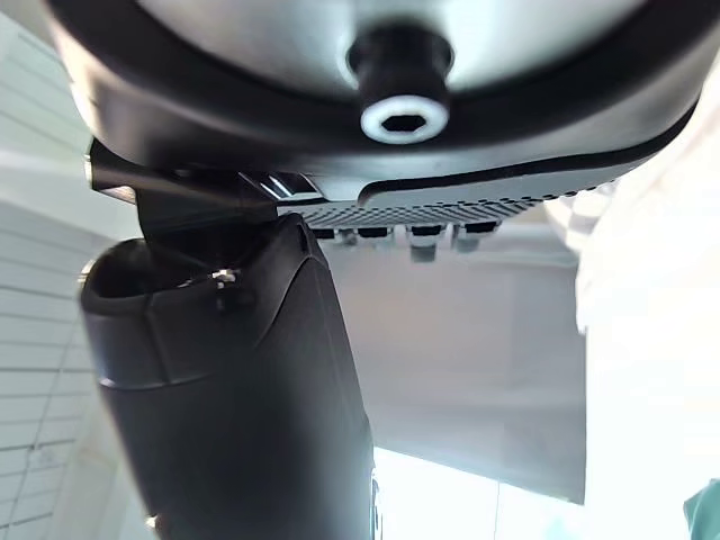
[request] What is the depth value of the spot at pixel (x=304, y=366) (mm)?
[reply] 67
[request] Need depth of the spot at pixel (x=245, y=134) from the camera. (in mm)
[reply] 49
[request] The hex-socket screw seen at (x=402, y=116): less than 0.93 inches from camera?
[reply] no
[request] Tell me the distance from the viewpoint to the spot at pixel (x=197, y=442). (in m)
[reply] 0.060
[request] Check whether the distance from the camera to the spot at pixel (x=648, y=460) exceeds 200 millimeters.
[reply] yes
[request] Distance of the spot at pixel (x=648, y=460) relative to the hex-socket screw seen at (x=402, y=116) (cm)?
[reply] 71.6
